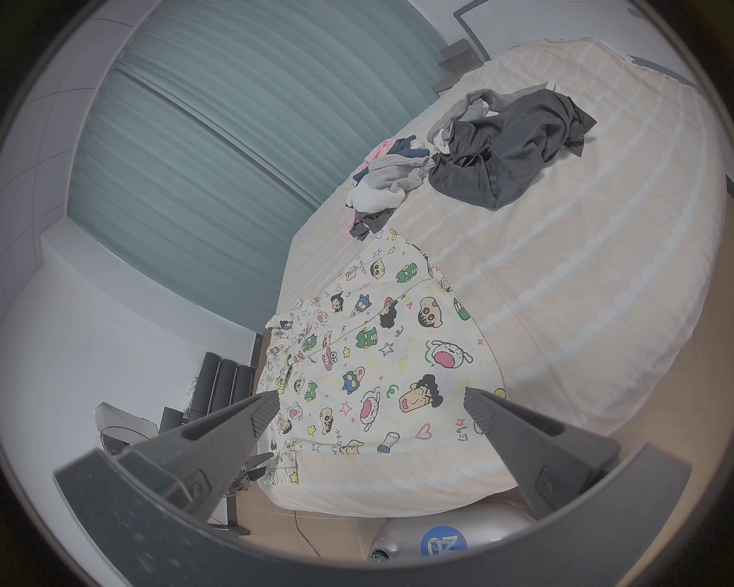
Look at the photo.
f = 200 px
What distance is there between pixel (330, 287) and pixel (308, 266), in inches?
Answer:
12.9
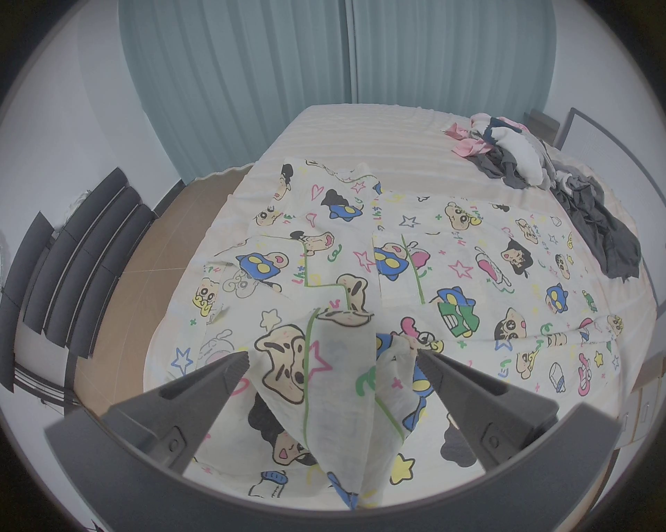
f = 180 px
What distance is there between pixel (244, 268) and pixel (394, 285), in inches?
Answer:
5.8
